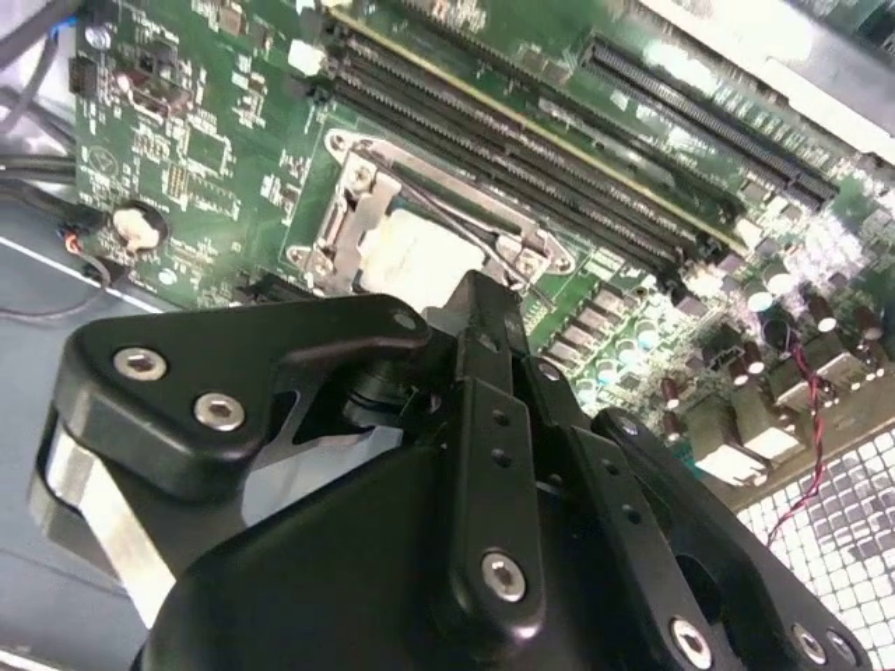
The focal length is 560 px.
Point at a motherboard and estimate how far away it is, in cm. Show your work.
Position in the image: (277, 150)
Endpoints: (78, 45), (882, 304)
Size in pixels = sqrt((882 - 78)^2 + (304 - 45)^2) = 845 px
Physical size: about 30.3 cm
Distance = focal length * physical size / size in pixels = 560 * 30.3 / 845 = 20.1 cm
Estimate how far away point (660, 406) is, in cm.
25.3
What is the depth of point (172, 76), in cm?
19.5
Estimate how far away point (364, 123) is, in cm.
19.3
